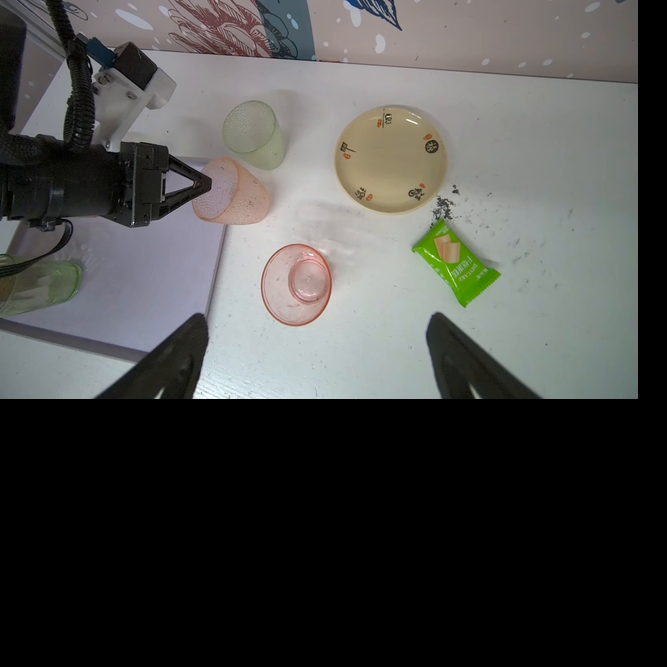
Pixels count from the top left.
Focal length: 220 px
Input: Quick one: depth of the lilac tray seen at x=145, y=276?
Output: 33.4 cm
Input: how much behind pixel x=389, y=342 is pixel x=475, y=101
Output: 6.6 cm
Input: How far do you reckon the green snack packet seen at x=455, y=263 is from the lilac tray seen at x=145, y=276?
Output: 42.7 cm
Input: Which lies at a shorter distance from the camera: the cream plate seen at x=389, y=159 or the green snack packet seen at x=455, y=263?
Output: the green snack packet
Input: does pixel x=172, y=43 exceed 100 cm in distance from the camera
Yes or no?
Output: no
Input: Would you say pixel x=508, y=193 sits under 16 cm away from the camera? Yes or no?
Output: no
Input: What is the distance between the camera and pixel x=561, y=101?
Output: 31.2 cm
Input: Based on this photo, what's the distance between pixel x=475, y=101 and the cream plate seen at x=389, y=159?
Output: 15.3 cm
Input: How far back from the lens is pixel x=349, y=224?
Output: 31.2 cm
